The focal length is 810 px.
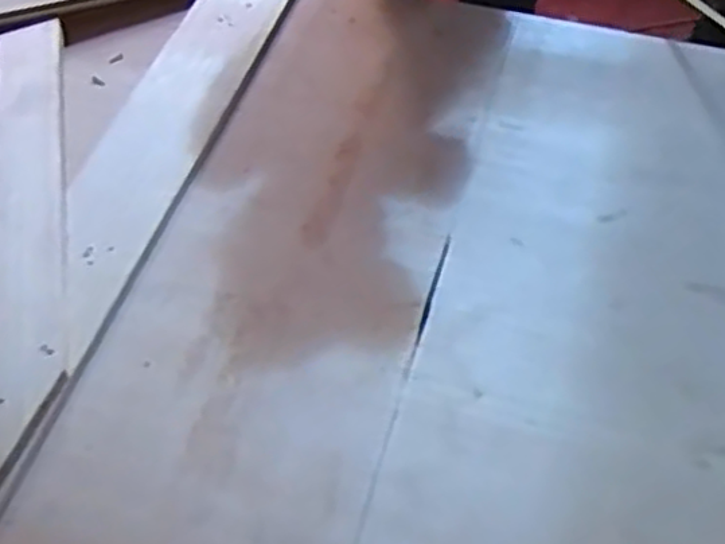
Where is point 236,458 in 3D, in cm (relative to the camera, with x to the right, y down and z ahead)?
(-14.2, 20.9, 90.5)

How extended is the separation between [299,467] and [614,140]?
670mm

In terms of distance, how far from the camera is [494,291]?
1024 millimetres

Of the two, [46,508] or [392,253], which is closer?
[46,508]

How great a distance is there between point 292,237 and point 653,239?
0.483 metres

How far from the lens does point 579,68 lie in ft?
4.145

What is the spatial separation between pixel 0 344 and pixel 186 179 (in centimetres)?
32.1

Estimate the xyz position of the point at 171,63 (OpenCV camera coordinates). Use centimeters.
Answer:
(-29.1, -31.7, 122.8)

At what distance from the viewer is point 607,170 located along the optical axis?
1157mm

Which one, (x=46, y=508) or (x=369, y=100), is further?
(x=369, y=100)

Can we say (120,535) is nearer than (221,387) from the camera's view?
Yes

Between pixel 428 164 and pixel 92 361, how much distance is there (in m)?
0.530

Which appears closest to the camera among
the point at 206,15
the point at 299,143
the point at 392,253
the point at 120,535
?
the point at 120,535

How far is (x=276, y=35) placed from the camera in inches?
50.58

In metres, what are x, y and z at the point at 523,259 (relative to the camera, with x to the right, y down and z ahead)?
(0.211, -0.017, 1.060)

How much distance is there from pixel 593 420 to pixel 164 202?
23.98 inches

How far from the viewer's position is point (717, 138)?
1.197 m

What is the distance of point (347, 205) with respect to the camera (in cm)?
111.6

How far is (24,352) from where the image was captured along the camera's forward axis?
93.4 cm

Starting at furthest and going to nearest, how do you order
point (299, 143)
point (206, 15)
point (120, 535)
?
point (206, 15), point (299, 143), point (120, 535)

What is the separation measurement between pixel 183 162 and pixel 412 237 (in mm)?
334

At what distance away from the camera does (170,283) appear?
1.020 meters

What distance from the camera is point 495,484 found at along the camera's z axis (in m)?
0.892
